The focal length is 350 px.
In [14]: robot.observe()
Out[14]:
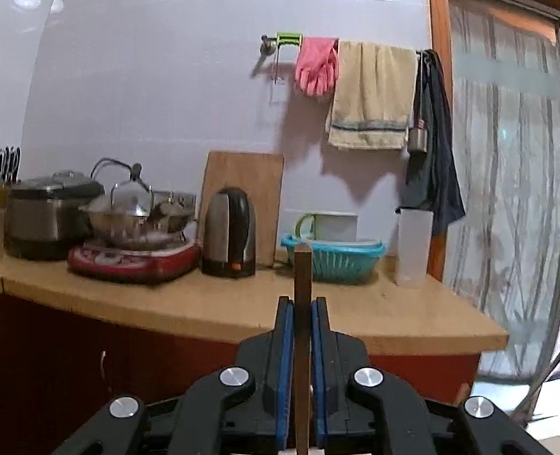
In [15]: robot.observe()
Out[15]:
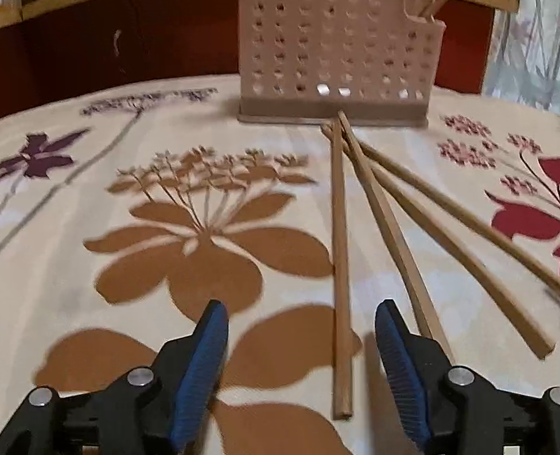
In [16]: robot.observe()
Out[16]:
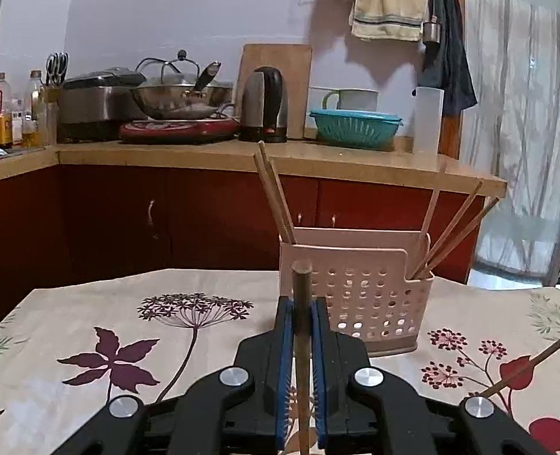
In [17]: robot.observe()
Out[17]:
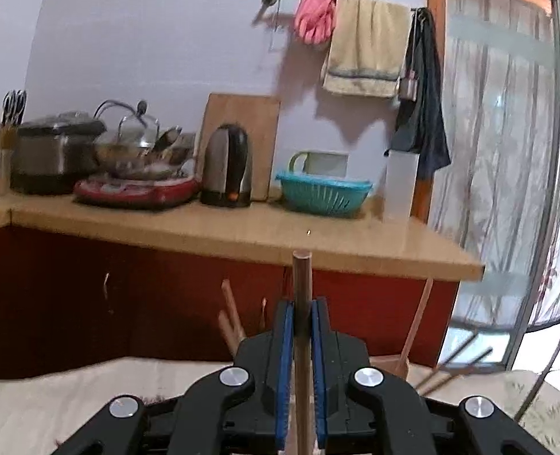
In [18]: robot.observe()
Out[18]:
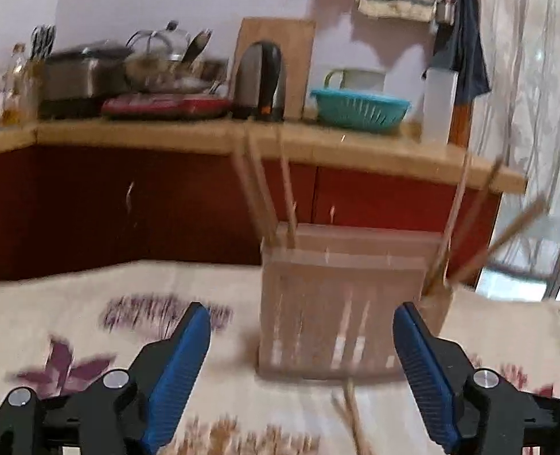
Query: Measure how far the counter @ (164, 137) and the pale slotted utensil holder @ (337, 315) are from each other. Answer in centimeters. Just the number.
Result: 53.0
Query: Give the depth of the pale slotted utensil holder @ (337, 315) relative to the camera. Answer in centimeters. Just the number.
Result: 29.8
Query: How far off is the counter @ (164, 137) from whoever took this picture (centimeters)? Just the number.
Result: 66.8
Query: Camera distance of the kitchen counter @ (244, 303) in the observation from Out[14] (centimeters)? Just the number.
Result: 71.1
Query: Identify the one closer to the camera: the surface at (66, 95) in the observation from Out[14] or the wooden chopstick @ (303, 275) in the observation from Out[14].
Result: wooden chopstick @ (303, 275) in the observation from Out[14]
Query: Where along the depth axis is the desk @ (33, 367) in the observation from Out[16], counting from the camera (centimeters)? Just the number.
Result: 32.8
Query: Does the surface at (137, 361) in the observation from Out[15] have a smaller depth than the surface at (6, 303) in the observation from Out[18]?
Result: Yes.
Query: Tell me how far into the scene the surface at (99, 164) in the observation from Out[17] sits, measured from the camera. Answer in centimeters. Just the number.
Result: 88.0
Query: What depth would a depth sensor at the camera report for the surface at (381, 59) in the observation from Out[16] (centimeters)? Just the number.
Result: 113.8
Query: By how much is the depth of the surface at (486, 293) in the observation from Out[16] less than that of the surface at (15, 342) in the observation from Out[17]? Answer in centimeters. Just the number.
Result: 17.8
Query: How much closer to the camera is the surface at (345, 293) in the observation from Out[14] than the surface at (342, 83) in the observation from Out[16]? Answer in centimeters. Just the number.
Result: 35.7
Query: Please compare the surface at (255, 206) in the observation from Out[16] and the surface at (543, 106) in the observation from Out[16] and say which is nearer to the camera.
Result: surface at (255, 206) in the observation from Out[16]
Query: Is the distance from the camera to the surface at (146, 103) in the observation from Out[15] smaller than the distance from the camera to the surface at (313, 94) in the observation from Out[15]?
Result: No.
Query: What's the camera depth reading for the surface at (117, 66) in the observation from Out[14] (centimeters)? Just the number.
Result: 118.5
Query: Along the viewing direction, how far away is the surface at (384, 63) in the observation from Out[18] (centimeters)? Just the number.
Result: 105.2
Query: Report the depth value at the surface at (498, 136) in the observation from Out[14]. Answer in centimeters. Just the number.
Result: 127.2
